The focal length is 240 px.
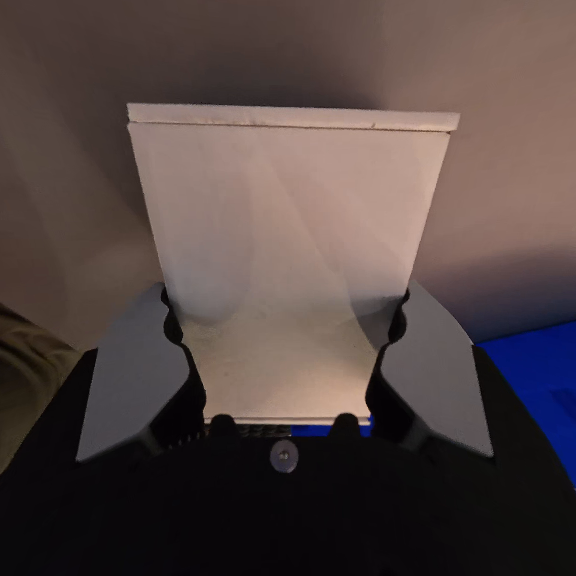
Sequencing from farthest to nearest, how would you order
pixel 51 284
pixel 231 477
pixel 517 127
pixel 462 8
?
1. pixel 51 284
2. pixel 517 127
3. pixel 462 8
4. pixel 231 477

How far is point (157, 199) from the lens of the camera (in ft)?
0.280

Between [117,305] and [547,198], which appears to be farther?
[117,305]

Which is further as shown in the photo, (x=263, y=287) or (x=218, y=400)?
(x=218, y=400)

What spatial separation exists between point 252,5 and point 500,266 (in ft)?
0.647

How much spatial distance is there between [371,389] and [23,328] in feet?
1.190

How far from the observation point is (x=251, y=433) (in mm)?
258

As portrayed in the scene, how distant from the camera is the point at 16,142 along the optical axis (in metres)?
0.133

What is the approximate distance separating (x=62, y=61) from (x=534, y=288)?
0.304m

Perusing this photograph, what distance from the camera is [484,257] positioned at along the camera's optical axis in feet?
0.524

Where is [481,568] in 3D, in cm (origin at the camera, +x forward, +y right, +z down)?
(3.7, 3.0, 4.3)

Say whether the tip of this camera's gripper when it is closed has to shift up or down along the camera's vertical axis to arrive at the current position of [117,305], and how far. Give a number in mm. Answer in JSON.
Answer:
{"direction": "down", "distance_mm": 21}

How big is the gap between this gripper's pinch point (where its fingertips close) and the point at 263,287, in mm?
44

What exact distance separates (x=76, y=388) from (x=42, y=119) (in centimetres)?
14.6

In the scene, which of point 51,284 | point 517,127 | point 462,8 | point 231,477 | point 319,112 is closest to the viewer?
point 231,477

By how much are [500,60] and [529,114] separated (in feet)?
0.096

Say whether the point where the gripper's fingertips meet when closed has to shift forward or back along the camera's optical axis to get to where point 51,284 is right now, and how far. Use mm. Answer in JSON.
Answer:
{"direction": "forward", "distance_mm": 51}

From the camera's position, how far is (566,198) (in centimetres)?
13.4

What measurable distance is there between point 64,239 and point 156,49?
0.448 feet

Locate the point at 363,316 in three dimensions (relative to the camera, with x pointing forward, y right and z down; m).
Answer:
(0.110, 0.034, 0.013)

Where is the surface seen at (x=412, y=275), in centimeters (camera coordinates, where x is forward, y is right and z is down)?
(17.2, 8.8, -0.9)

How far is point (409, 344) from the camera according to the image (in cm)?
8.2

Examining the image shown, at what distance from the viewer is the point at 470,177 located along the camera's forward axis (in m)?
0.131

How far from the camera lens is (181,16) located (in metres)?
0.100

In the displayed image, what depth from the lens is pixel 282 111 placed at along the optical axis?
2.88 inches

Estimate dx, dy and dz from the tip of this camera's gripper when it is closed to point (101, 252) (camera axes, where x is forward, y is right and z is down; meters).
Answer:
(0.029, -0.133, -0.019)

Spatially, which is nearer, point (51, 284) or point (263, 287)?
point (263, 287)
